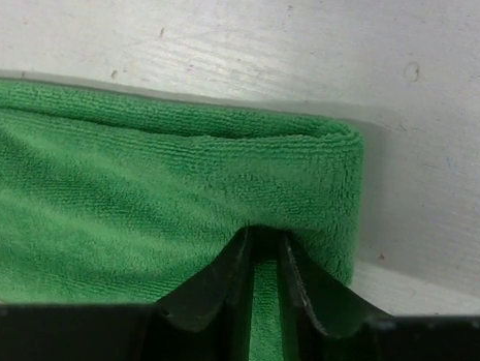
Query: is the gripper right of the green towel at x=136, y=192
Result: Yep.
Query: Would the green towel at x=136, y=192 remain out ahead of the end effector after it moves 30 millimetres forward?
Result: Nope.
